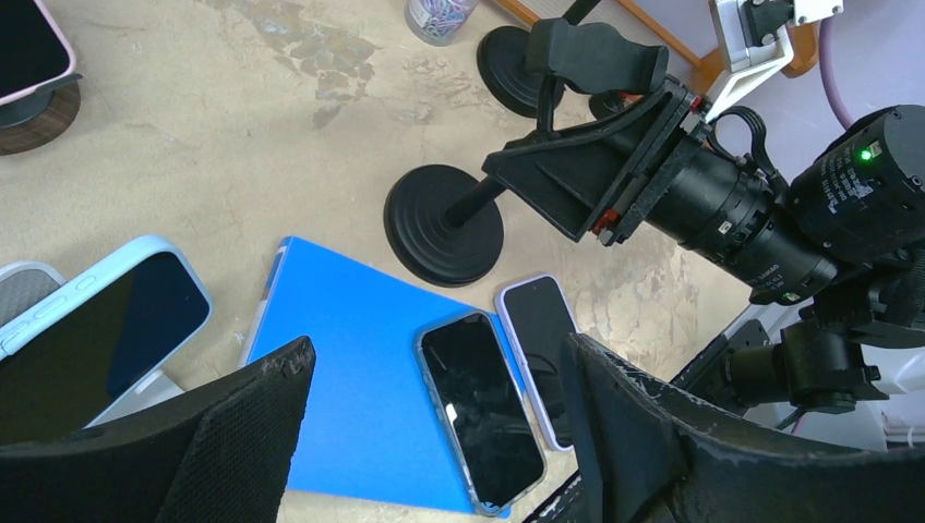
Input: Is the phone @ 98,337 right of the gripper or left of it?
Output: left
